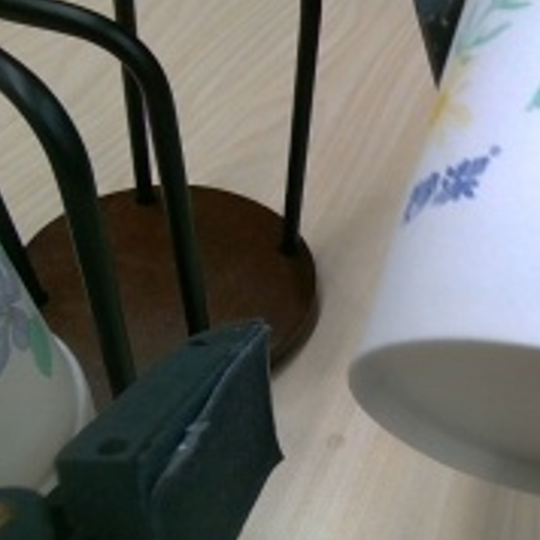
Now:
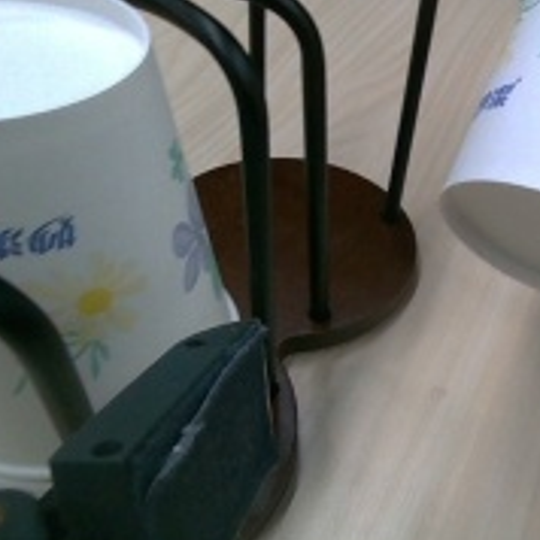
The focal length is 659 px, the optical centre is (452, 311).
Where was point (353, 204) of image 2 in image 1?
[249, 235]
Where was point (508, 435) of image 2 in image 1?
[409, 485]
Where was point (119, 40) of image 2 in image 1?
out of view
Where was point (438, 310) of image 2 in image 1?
[339, 348]
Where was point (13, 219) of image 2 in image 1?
out of view
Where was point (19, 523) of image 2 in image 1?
on the gripper
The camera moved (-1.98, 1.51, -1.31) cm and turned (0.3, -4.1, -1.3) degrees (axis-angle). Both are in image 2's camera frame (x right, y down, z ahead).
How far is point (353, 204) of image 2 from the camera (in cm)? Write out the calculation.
Match in image 1: (249, 235)
Lens distortion: small
With the camera's turn undone = (249, 235) rotated by (-0.3, 4.1, 1.3) degrees = (301, 236)
Disparity in x = 301 - 353 = -52 px
Pixels from centre = 301 - 452 = -151 px
Depth = (focal length · move right - pixels from centre · move ahead) / disparity = (659 · (-1.98) - (-151) · (-1.31)) / (-52) = (-1304.82 - 197.81) / (-52) = -1502.63 / (-52) = 28.9 cm
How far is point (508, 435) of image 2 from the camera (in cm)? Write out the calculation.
Match in image 1: (409, 485)
Lens distortion: small
With the camera's turn undone = (409, 485) rotated by (-0.3, 4.1, 1.3) degrees = (452, 488)
Disparity in x = 452 - 508 = -56 px
Pixels from centre = 452 - 452 = 0 px
Depth = (focal length · move right - pixels from centre · move ahead) / disparity = (659 · (-1.98) - 0 · (-1.31)) / (-56) = (-1304.82 - 0) / (-56) = -1304.82 / (-56) = 23.3 cm
